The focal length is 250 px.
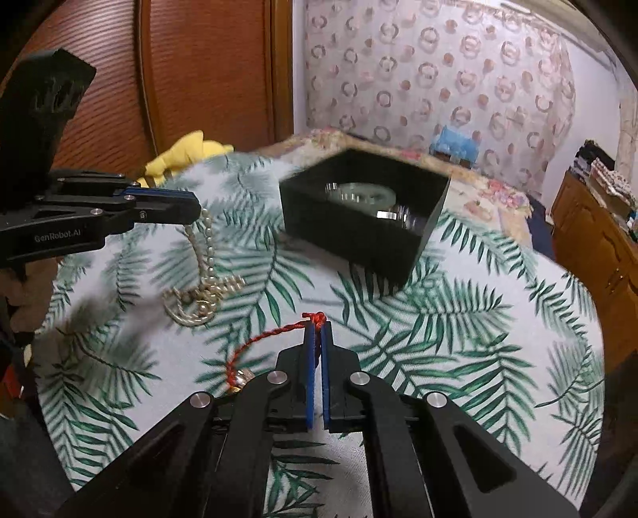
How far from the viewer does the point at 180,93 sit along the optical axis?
2.242ft

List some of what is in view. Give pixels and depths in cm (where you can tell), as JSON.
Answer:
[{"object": "pearl necklace", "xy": [203, 275]}, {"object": "palm-leaf bedspread", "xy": [459, 318], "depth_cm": 16.9}, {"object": "red twisted cord", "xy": [275, 332]}]

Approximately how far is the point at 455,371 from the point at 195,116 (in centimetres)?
116.1

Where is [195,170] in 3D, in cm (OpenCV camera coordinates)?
(-22.3, -17.9, 38.2)

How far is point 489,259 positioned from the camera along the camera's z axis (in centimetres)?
21.5

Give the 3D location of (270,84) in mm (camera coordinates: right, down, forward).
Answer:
(-260, -1016, 1059)

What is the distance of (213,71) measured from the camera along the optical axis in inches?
29.39

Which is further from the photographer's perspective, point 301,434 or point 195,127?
point 195,127

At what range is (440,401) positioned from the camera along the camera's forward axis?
0.208 feet

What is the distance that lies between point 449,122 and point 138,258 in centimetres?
208.5

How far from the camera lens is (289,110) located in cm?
197.1

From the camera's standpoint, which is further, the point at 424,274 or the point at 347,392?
the point at 424,274

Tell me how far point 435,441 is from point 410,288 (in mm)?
151

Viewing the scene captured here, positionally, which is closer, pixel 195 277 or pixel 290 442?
pixel 290 442

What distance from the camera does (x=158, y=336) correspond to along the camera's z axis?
0.161 metres

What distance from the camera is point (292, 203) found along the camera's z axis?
0.209 meters

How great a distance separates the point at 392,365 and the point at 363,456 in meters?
0.063

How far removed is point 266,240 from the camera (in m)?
0.236
